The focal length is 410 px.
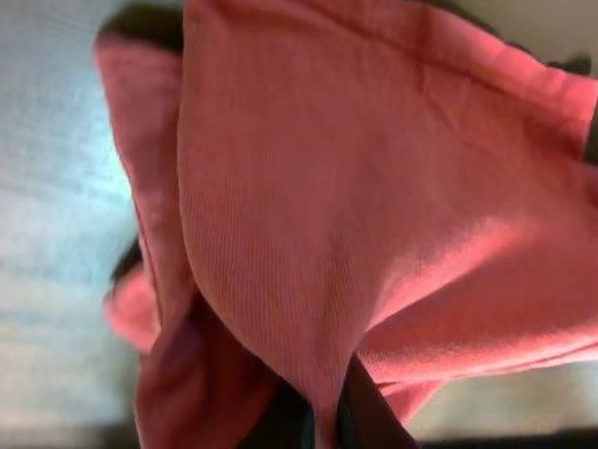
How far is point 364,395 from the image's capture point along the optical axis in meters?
0.067

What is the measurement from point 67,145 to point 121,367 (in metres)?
0.136

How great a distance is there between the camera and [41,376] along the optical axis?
0.233 m

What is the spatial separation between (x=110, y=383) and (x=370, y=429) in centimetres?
23.4

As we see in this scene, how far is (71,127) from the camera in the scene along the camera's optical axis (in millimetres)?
164

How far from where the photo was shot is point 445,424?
36.1cm

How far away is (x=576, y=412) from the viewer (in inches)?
16.00

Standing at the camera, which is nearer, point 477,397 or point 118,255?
point 118,255

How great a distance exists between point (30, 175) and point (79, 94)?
4.1cm

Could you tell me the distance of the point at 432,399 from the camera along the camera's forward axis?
33.3 cm

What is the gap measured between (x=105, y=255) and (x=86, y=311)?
38mm

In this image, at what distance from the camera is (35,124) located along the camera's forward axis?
6.33 inches

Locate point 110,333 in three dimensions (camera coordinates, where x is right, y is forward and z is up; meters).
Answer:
(-0.102, 0.225, -0.059)

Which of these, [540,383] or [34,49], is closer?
[34,49]

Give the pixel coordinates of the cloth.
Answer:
(359,225)

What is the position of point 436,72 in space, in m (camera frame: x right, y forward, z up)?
(0.060, 0.170, 0.065)

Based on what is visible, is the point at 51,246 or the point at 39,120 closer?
the point at 39,120

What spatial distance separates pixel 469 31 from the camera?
167 millimetres
